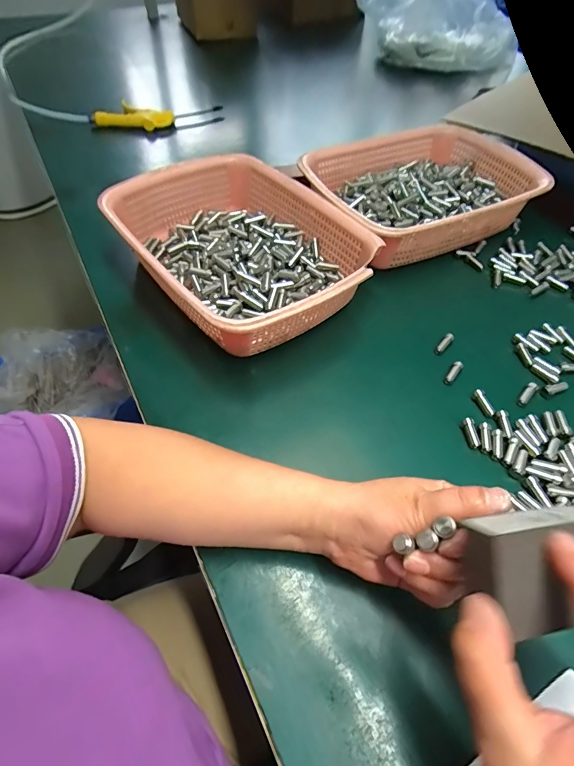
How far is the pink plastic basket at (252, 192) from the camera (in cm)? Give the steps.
Endpoints: (159, 168), (317, 326)
Physical size ≈ 25.4 cm
Apparent size = sqrt((317 - 159)^2 + (326 - 168)^2) = 223 px
Focal length ≈ 400 px
Depth = focal length * physical size / apparent size = 400 * 25.4 / 223 = 45.6 cm
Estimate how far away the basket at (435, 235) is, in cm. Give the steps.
Endpoints: (299, 160), (554, 184)
Physical size ≈ 35.2 cm
Apparent size = sqrt((554 - 299)^2 + (184 - 160)^2) = 256 px
Depth = focal length * physical size / apparent size = 400 * 35.2 / 256 = 55.0 cm
